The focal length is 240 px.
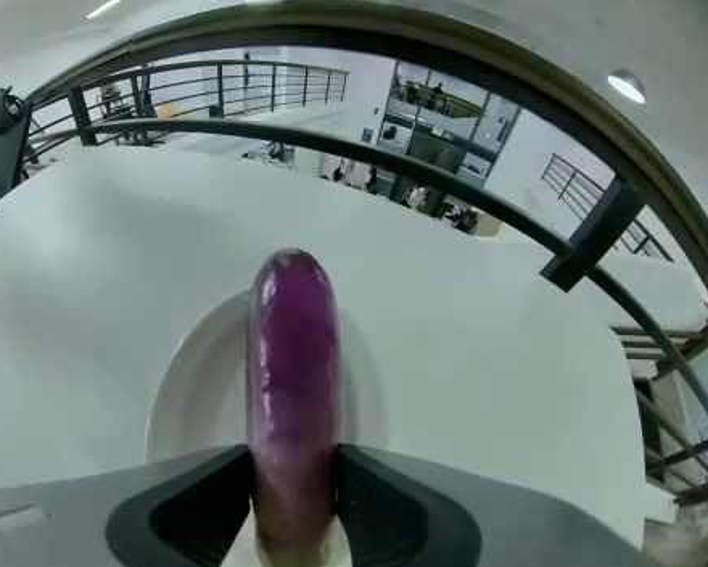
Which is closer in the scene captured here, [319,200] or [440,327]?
[440,327]

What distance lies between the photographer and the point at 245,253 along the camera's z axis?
22.0 centimetres

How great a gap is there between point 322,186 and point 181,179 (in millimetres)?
222

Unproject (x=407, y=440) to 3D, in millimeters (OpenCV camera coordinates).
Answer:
(39, 98, 137)

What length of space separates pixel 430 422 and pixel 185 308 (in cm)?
20.5

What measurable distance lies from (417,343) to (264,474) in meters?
0.152

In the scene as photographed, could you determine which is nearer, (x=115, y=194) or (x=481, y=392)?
(x=481, y=392)

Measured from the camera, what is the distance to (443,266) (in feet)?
0.912

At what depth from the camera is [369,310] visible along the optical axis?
206 mm

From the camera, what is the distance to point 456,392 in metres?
0.171

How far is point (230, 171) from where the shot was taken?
34.4cm

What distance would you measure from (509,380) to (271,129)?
52.2 centimetres

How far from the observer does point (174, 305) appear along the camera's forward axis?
0.164 metres

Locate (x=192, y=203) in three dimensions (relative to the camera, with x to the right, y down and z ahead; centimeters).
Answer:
(-20.1, -11.2, 26.8)

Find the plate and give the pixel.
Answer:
(184, 390)

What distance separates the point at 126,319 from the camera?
0.145m

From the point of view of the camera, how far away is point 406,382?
0.547 ft

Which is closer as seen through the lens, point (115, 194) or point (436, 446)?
point (436, 446)
